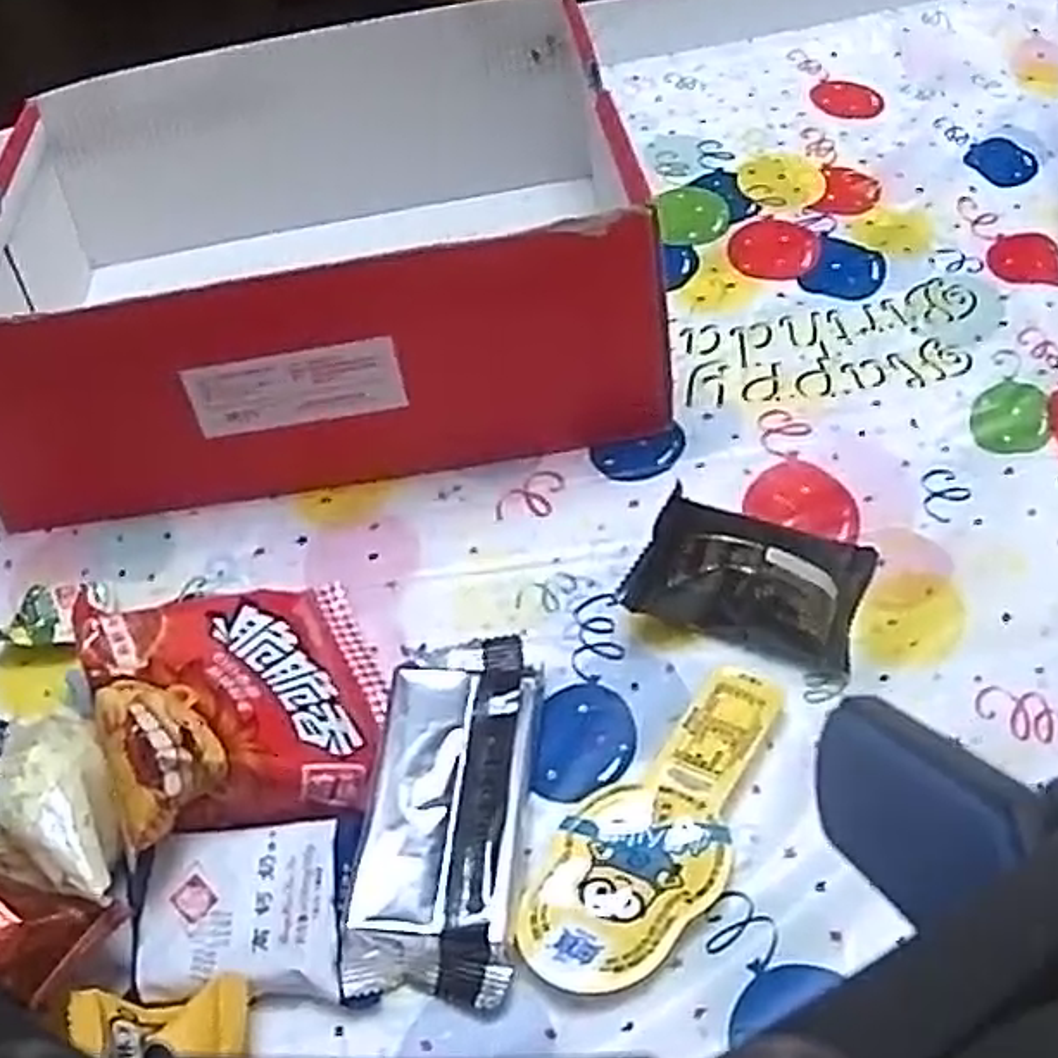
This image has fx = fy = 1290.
Question: The dark foil packet @ (x=741, y=580) — real length, in cm? Number only.
Answer: 7.6

Question: Do you know how wide the dark foil packet @ (x=741, y=580) is, in cm? Number only.
Answer: 4.2

